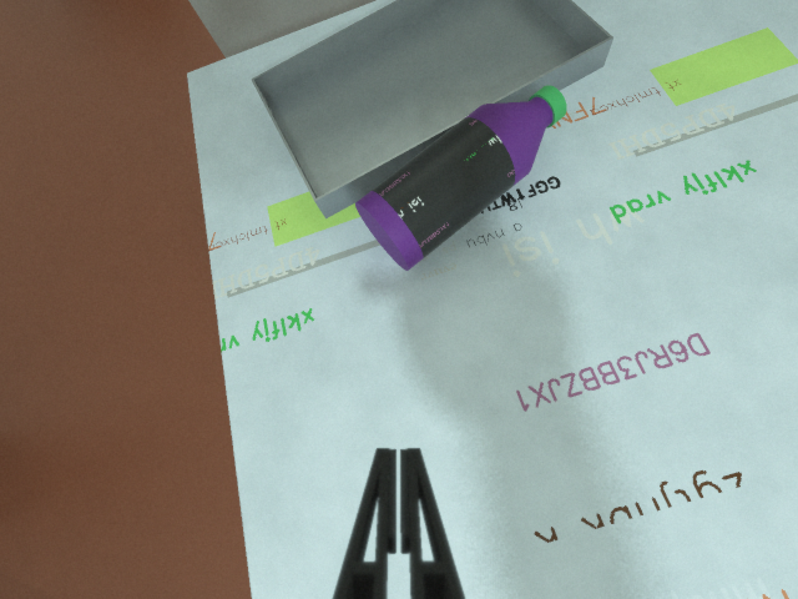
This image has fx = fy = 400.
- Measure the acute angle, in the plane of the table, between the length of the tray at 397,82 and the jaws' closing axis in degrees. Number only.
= 27
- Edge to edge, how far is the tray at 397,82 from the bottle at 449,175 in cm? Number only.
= 1.0
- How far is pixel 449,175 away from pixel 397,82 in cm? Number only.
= 18.4
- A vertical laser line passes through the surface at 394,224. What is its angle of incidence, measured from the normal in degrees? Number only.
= 26
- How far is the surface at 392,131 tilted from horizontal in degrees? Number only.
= 0
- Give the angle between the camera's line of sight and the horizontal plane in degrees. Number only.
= 68
